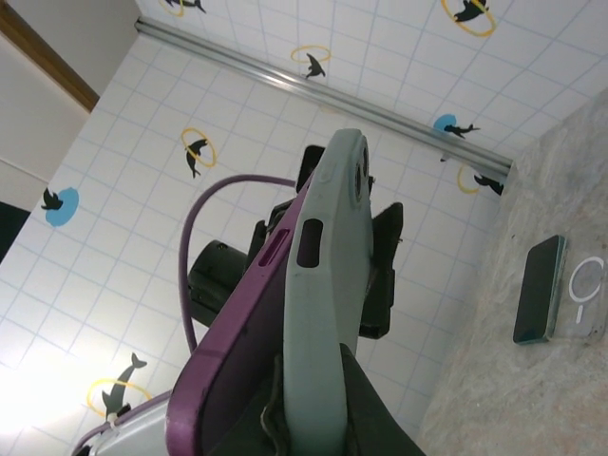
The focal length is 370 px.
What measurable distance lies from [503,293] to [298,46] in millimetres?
618

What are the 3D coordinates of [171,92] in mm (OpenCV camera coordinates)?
(-331, -330, 898)

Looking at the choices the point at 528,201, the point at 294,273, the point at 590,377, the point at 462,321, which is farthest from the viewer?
the point at 462,321

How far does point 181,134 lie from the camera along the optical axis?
0.877 meters

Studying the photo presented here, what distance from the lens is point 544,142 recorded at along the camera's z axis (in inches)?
26.59

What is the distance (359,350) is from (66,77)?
2.151 metres

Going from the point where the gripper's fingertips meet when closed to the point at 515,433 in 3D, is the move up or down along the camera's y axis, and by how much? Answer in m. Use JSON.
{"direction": "down", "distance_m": 0.202}

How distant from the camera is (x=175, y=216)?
2.747 ft

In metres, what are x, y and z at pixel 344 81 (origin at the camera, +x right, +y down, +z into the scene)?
(0.081, -0.327, 0.823)

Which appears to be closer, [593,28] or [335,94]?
[593,28]

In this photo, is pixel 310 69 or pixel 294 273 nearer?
pixel 294 273

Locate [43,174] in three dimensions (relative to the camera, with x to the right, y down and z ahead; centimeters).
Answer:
(-155.2, -31.8, 215.9)

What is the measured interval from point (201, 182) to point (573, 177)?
70.6cm

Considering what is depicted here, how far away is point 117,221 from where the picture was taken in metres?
0.834

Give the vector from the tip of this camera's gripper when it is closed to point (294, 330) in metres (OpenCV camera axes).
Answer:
(-0.005, -0.014, -0.018)

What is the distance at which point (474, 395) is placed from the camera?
54.6 centimetres

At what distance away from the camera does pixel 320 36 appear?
727 millimetres

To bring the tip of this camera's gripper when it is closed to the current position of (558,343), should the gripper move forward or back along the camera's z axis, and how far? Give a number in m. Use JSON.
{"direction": "forward", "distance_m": 0.322}

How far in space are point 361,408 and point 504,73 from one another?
710mm

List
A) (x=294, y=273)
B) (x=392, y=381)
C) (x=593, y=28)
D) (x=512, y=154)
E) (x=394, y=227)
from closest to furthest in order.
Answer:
1. (x=294, y=273)
2. (x=394, y=227)
3. (x=593, y=28)
4. (x=392, y=381)
5. (x=512, y=154)

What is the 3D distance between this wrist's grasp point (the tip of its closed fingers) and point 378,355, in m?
0.731

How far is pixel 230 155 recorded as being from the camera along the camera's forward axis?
2.845 ft

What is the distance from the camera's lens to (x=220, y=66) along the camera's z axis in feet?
2.988

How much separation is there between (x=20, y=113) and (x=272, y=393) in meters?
2.423

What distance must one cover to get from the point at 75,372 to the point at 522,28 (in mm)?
1019

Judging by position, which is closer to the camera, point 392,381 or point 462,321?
point 462,321

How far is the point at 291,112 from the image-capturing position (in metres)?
0.890
